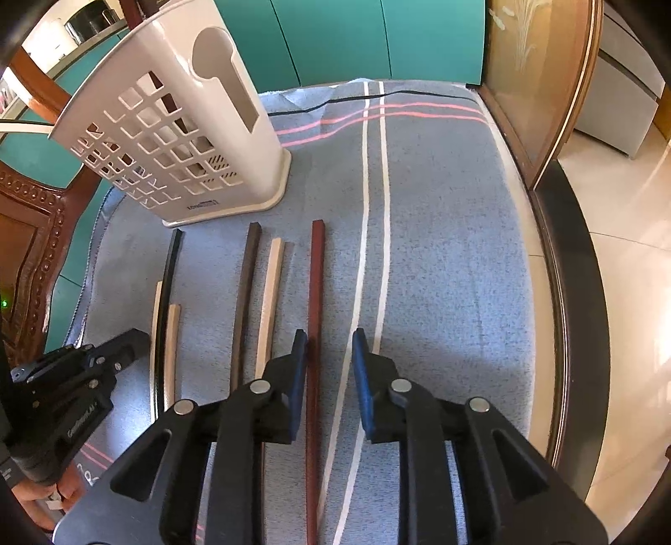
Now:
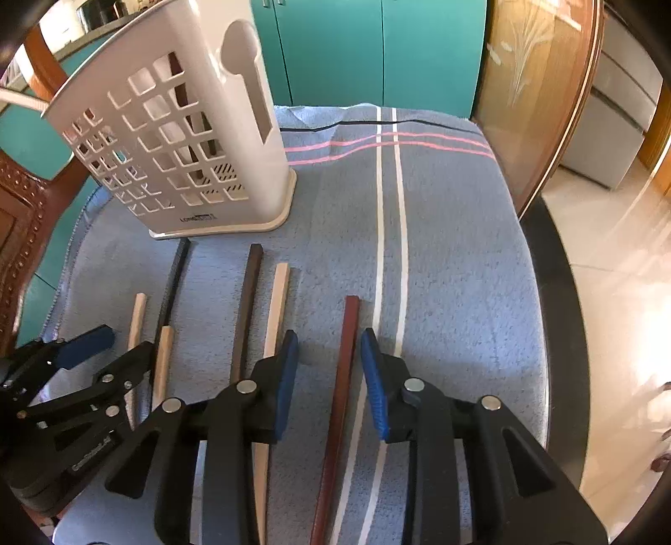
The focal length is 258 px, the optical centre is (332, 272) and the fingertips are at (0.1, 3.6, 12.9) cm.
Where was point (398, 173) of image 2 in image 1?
[383, 145]
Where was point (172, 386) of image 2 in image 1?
[181, 358]
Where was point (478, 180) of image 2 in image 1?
[464, 147]
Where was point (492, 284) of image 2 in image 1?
[474, 248]
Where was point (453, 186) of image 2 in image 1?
[437, 154]
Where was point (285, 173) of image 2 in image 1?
[277, 155]
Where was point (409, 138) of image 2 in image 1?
[395, 109]
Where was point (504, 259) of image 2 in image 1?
[489, 223]
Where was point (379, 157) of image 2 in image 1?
[365, 130]
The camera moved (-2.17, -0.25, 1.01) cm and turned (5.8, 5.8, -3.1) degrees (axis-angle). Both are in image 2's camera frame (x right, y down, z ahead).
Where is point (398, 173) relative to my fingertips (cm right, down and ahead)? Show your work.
Match in image 1: (383, 145)
Lens distortion: noticeable, but triangulation still works here
Corrected for the turn = (383, 145) rotated by (-5.8, -5.8, 3.1) degrees = (360, 180)
Parallax in x = 360 - 398 = -38 px
Pixels from centre = 360 - 332 = 28 px
Depth = (focal length * move right - pixels from centre * move ahead) / parallax = (258 * (-2.17) - 28 * 1.01) / (-38) = (-559.86 - 28.28) / (-38) = -588.14 / (-38) = 15.5 cm
Right of the camera: about 4.3 cm
Down from the camera: about -6.4 cm
Offset = (right, down, depth) - fingertips = (4.3, -6.4, 15.5) - (0.1, 3.6, 12.9) = (4.2, -10.0, 2.6) cm
Would the fingertips close on that exact spot? no
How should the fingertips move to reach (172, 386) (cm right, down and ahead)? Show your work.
Match in image 1: (181, 358)
Lens distortion: too large to triangulate
Depth by eye: about 12.2 cm
Right of the camera: about -9.6 cm
Down from the camera: about 6.9 cm
Offset = (right, down, depth) - fingertips = (-9.6, 6.9, 12.2) - (0.1, 3.6, 12.9) = (-9.7, 3.3, -0.7) cm
Would the fingertips close on that exact spot? no
